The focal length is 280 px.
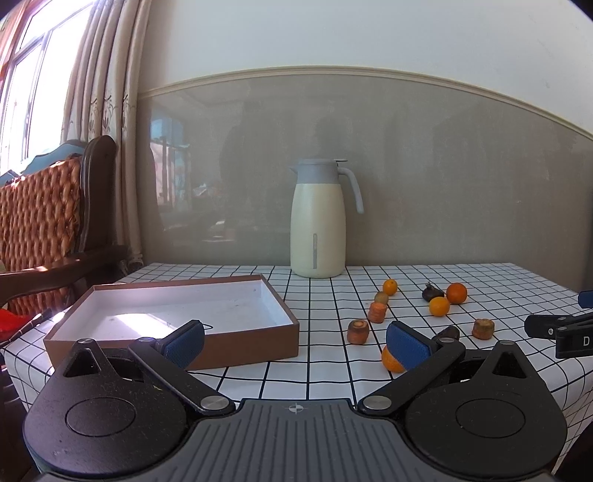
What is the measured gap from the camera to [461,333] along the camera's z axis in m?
0.360

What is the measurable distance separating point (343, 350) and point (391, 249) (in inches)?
19.10

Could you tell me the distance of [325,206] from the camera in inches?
24.13

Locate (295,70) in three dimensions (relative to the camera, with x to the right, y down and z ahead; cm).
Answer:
(-0.5, -53.3, 66.5)

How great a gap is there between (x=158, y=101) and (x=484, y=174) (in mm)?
1055

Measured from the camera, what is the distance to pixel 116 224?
28.51 inches

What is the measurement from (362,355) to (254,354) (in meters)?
0.134

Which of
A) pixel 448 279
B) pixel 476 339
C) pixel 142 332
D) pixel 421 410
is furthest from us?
pixel 448 279

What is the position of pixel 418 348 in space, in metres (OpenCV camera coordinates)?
(0.050, 0.038, 0.101)

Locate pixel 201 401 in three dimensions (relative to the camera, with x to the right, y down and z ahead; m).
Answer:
(-0.024, 0.037, 0.060)

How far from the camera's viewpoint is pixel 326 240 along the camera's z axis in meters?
0.623

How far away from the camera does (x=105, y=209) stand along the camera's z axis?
0.674m

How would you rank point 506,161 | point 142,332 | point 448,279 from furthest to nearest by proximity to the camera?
1. point 506,161
2. point 448,279
3. point 142,332

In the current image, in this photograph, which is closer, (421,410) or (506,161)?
(421,410)

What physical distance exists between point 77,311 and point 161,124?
637 mm

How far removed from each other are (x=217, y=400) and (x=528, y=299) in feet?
2.104

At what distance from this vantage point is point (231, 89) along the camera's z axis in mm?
690

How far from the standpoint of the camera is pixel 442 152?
69.0 cm

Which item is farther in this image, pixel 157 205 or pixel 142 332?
pixel 157 205

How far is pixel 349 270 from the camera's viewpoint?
27.53 inches

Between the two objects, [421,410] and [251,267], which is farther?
[251,267]

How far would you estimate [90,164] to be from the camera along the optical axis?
0.583m

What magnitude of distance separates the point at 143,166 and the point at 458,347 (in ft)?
3.014
